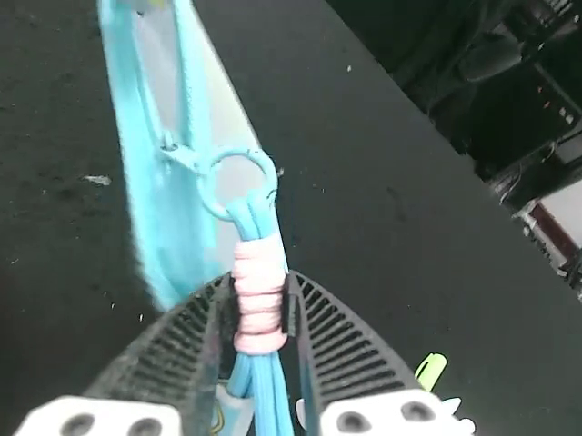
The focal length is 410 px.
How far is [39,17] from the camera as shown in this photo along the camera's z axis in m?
0.337

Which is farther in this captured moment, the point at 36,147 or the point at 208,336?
the point at 36,147

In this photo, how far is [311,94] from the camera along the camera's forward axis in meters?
0.418

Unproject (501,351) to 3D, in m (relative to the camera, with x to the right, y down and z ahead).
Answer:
(0.192, 0.124, 0.368)

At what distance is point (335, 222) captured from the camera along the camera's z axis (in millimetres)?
360

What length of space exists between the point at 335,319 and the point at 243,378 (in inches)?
1.86

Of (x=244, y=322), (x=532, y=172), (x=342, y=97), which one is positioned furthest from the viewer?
(x=532, y=172)

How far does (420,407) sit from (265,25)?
0.429 metres

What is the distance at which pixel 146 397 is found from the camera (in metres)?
0.080

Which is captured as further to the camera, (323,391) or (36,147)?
(36,147)

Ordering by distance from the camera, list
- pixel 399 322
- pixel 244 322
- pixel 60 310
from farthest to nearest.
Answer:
pixel 399 322 → pixel 60 310 → pixel 244 322

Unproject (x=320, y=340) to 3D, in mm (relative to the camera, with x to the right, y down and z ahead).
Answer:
(8, 30, 98)

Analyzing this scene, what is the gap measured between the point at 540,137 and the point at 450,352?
1367mm

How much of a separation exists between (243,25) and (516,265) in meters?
0.371

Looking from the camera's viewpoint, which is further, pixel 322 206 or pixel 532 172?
pixel 532 172

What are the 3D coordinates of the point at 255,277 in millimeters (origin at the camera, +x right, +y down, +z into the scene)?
(-9, 20, 126)

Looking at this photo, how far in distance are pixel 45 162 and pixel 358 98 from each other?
0.990 ft

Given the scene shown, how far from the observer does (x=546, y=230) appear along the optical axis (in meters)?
1.537

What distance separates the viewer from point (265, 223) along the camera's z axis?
131mm

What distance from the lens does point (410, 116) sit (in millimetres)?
462

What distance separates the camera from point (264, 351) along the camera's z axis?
0.414 ft

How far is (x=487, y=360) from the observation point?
0.359 meters

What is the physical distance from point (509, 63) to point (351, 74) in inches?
25.46
